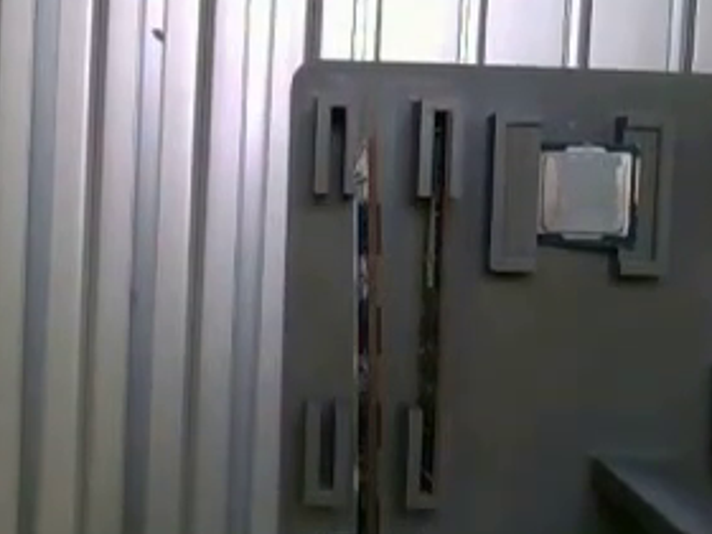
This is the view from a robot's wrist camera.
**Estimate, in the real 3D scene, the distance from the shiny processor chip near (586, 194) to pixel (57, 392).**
207 millimetres

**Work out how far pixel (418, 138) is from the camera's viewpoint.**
366 millimetres

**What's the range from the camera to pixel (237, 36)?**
368 millimetres

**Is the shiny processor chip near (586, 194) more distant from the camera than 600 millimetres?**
no

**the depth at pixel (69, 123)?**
366 millimetres

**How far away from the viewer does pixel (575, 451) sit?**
379 millimetres

